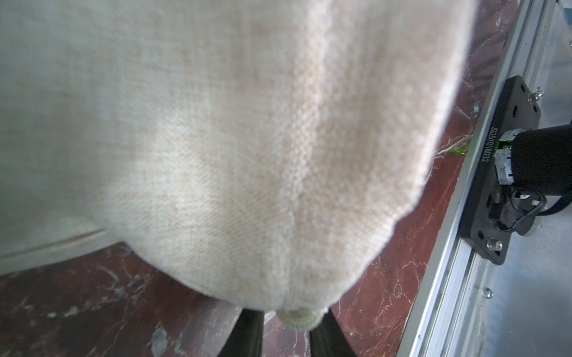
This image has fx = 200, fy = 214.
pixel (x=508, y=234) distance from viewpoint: 21.8 centimeters.
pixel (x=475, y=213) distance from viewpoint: 19.7 centimeters.
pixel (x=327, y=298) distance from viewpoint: 6.0 centimeters.
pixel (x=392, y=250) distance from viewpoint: 16.7 centimeters.
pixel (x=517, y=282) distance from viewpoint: 23.8 centimeters.
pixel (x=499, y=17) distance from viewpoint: 24.4 centimeters.
